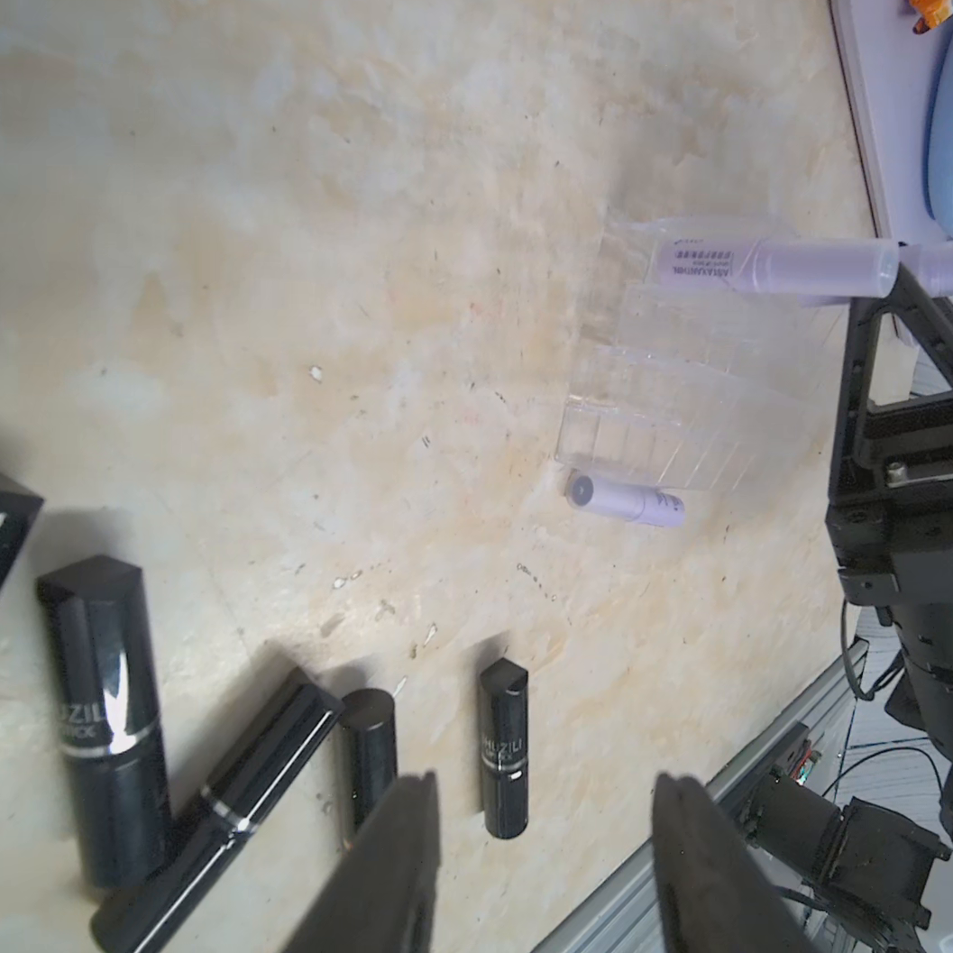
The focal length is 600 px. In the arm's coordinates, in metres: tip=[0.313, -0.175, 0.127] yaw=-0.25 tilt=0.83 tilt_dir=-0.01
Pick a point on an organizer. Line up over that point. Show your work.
Organizer: pixel (663, 402)
Where the gripper would land: (239, 558)
Error right in the image ~ 0.208 m
Error up in the image ~ 0.008 m
Image right, in the arm's axes = (cos(yaw), sin(yaw)) = (cos(-0.25), sin(-0.25)) = (0.969, -0.247)
Image up, in the arm's axes = (-sin(yaw), cos(yaw)) = (0.247, 0.969)
Move = error right * image right + error up * image up = 0.208 * (0.969, -0.247) + 0.008 * (0.247, 0.969) = (0.204, -0.044) m
New position = tip + move = (0.313, -0.175) + (0.204, -0.044) = (0.517, -0.219) m
Distance to move = sqrt(0.204**2 + (-0.044)**2) = 0.209 m
Lined up before the move (within 0.02 m)? 0.209 >= 0.02, so no
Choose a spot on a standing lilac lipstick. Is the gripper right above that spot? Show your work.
Standing lilac lipstick: pixel (767, 270)
Where the gripper would land: (239, 558)
Error right in the image ~ 0.150 m
Error up in the image ~ 0.070 m
Image right, in the arm's axes = (cos(yaw), sin(yaw)) = (cos(-0.25), sin(-0.25)) = (0.969, -0.247)
Image up, in the arm's axes = (-sin(yaw), cos(yaw)) = (0.247, 0.969)
Move = error right * image right + error up * image up = 0.150 * (0.969, -0.247) + 0.070 * (0.247, 0.969) = (0.163, 0.031) m
New position = tip + move = (0.313, -0.175) + (0.163, 0.031) = (0.476, -0.144) m
Distance to move = sqrt(0.163**2 + 0.031**2) = 0.166 m
Lined up (within 0.02 m)? 0.166 >= 0.02, so no
